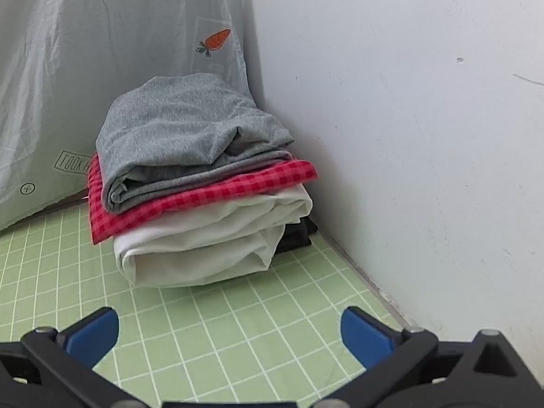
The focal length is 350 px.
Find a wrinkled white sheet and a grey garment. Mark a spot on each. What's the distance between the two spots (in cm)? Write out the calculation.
Wrinkled white sheet: pixel (224, 239), depth: about 39.8 cm
Grey garment: pixel (174, 135), depth: about 41.0 cm
Gap across the image: about 14.0 cm
Depth gap = 41.0 - 39.8 = 1.2 cm
Total distance = sqrt(gap across the image^2 + depth gap^2) = sqrt(14.0^2 + 1.2^2) = 14.1 cm
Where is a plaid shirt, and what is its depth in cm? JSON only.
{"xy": [283, 175], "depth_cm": 37.3}
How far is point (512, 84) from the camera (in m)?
0.169
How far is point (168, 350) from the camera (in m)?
0.383
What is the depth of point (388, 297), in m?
0.397
